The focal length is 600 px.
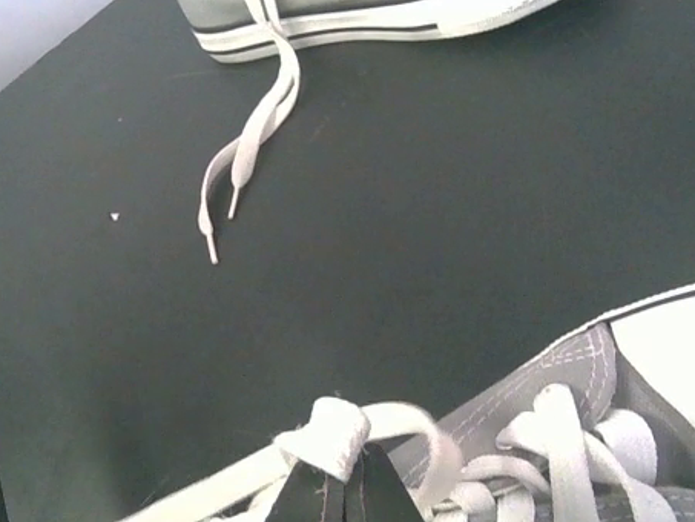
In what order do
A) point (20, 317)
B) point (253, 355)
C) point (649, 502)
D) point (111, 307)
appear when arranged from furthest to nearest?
point (20, 317), point (111, 307), point (253, 355), point (649, 502)

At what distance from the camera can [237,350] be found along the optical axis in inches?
10.35

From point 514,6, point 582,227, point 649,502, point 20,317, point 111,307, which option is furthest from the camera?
point 20,317

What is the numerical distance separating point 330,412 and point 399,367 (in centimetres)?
13.7

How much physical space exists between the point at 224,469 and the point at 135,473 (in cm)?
4.4

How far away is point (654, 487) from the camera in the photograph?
0.14m

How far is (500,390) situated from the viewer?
0.553ft

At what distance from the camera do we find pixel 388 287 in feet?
0.82

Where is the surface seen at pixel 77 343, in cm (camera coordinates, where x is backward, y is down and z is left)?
(-30.4, 4.2, 13.9)

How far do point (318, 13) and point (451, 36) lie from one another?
77 millimetres

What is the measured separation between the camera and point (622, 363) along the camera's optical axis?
0.529 ft

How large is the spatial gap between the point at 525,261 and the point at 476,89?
0.333ft

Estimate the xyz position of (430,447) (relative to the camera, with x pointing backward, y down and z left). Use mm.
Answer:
(-158, 49, -22)

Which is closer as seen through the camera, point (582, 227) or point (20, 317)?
point (582, 227)

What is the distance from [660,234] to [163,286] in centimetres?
22.3

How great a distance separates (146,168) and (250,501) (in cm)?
21.6

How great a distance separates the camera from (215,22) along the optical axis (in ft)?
1.17

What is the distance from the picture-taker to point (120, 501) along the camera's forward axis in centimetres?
24.5

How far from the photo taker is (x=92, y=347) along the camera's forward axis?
0.30 meters

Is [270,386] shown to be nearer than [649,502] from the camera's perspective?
No

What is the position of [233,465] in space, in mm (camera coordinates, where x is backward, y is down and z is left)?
(-234, 81, 45)

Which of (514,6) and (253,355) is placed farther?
(514,6)

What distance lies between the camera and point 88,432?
27.0 cm
